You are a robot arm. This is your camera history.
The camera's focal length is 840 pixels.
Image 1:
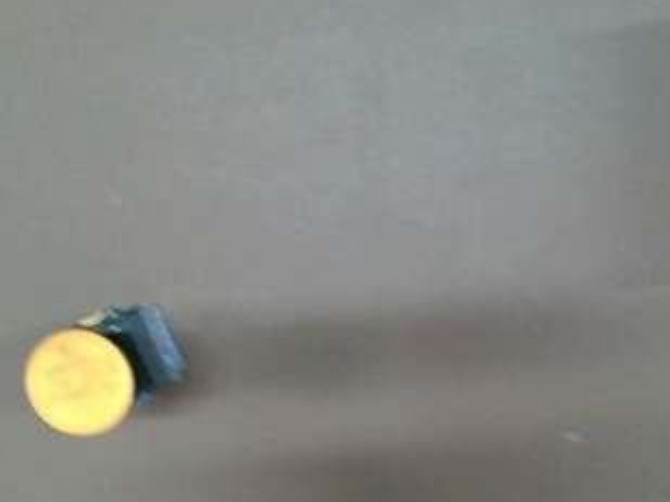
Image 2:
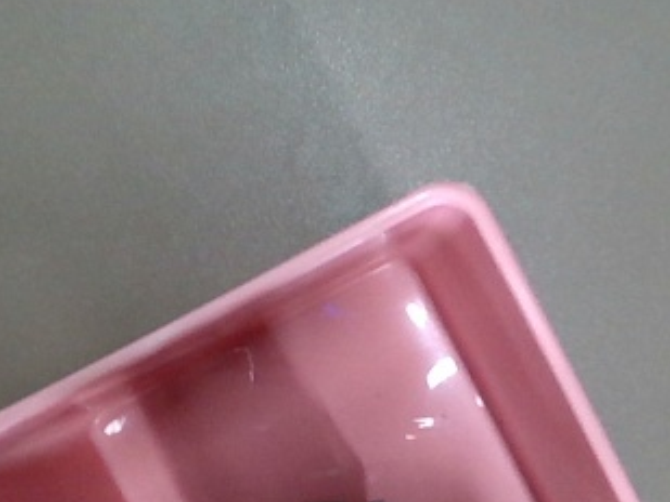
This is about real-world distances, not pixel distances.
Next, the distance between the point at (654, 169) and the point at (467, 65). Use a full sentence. The point at (467, 65) lies at a distance from the point at (654, 169) of about 5.4cm.
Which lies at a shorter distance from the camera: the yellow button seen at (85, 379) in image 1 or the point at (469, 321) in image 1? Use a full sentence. Between the yellow button seen at (85, 379) in image 1 and the point at (469, 321) in image 1, the lens is nearest to the yellow button seen at (85, 379) in image 1.
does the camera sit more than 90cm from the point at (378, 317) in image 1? No.
